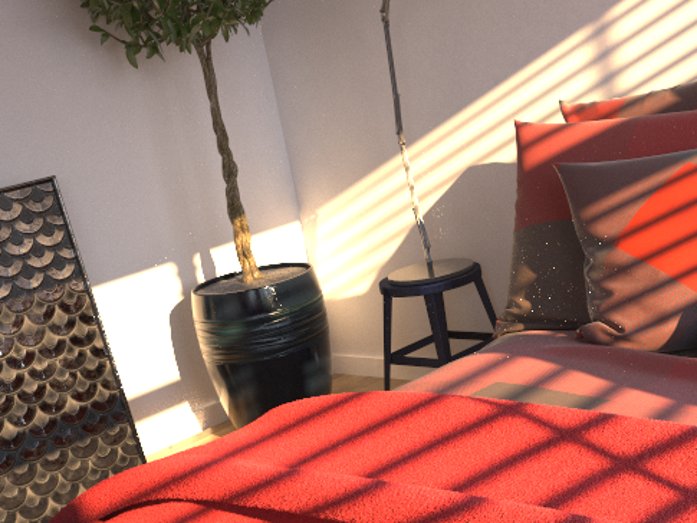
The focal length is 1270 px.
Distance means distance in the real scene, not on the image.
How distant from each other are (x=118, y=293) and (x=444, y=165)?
3.88 feet

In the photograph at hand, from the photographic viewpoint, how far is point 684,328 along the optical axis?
8.67ft

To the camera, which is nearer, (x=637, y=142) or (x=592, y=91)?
(x=637, y=142)

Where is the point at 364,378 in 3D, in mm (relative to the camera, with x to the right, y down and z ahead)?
(61, 445, 4827)

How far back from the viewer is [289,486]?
194 cm

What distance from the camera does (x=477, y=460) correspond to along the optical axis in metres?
2.01

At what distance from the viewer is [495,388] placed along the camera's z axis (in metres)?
2.49

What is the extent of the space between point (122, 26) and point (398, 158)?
3.38 feet

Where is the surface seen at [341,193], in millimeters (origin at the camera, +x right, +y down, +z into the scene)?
(-24, -250, 4700)

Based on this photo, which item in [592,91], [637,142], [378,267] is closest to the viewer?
[637,142]

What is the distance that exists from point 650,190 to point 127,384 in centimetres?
219

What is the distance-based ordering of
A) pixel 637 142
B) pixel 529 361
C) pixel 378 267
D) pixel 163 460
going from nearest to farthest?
pixel 163 460 → pixel 529 361 → pixel 637 142 → pixel 378 267

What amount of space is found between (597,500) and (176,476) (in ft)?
2.41

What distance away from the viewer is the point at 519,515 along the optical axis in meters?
1.64

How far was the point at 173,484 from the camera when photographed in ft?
7.04

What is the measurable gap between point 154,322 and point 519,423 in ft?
8.49

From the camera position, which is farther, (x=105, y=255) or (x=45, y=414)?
(x=105, y=255)

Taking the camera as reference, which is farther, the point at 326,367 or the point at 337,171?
the point at 337,171

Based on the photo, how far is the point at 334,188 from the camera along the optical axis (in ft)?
15.5

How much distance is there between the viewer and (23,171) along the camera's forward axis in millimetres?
4131

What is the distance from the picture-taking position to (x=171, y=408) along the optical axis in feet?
14.8

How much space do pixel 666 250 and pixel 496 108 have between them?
144 cm

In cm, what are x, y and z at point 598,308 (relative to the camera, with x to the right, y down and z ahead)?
(55, 10, 278)
